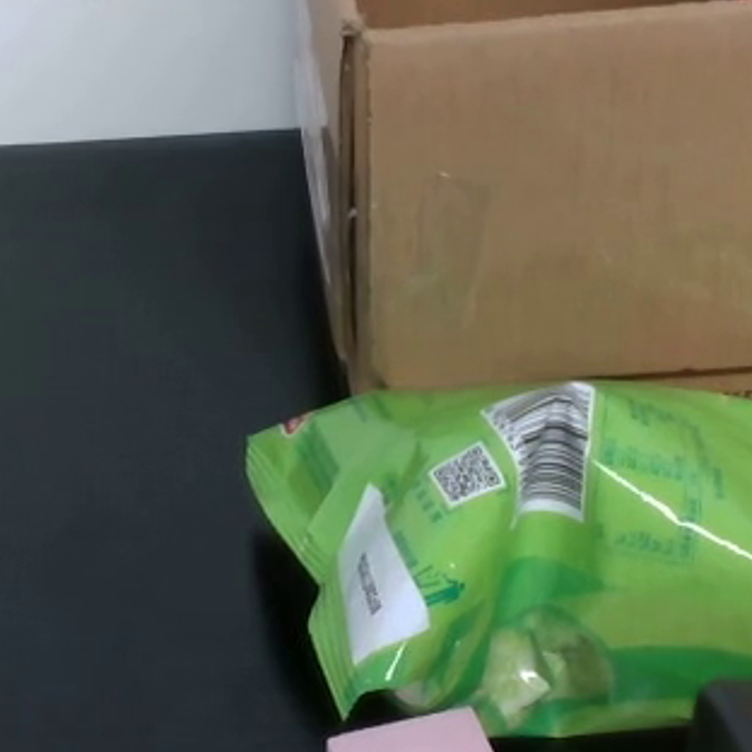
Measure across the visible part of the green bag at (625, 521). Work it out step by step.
Actual size ≈ 8.3 cm
Endpoints: (618, 384), (638, 728)
Size in pixels = √((638 − 618)² + (728 − 384)²) = 345 px
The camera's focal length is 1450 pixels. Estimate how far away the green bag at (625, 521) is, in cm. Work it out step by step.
Distance = focal length × actual size / size in pixels = 1450 × 8.3 / 345 = 34.9 cm
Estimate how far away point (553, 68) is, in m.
0.351
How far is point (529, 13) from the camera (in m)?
0.578
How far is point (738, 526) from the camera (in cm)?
33.6
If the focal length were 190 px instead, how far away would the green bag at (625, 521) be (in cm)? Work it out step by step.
Distance = focal length × actual size / size in pixels = 190 × 8.3 / 345 = 4.6 cm
